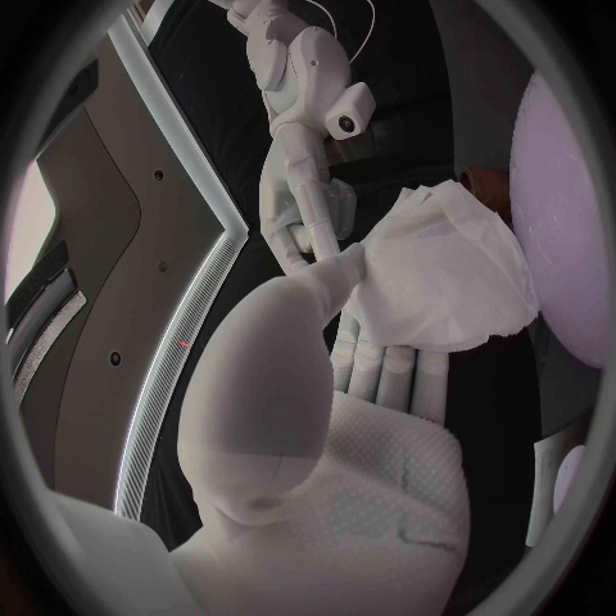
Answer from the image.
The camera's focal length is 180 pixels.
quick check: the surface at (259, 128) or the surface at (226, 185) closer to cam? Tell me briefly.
The surface at (259, 128), it seems.
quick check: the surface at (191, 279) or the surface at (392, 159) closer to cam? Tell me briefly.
The surface at (392, 159), it seems.
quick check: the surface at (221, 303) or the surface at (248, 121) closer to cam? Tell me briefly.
The surface at (248, 121), it seems.
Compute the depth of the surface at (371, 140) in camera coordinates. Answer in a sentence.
It's 76.9 cm away.
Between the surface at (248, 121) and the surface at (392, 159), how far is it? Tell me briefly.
approx 91.3 cm
